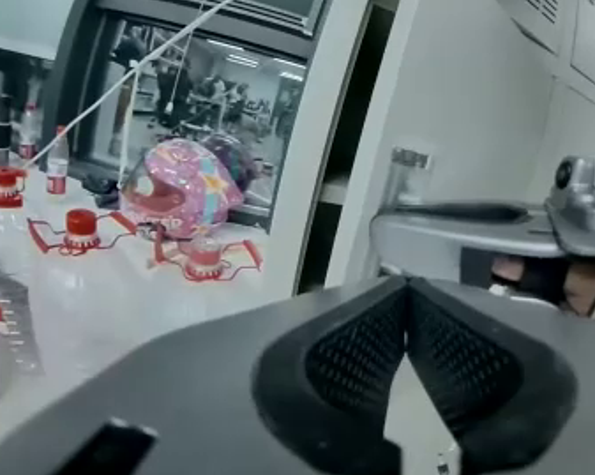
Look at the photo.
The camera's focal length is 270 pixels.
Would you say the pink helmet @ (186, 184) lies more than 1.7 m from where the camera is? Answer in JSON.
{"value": false}
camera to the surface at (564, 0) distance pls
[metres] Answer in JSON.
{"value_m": 0.129}
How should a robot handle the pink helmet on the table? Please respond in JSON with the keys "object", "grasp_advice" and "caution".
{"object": "pink helmet", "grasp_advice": "Grip the rim of the shell firmly and lift slowly.", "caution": "Avoid scratching the decorated surface or knocking the red items nearby."}
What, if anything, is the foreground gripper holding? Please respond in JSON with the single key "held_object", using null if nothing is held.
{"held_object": null}
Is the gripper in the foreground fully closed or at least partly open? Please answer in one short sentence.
The gripper appears closed, with its fingers meeting at the far tips.
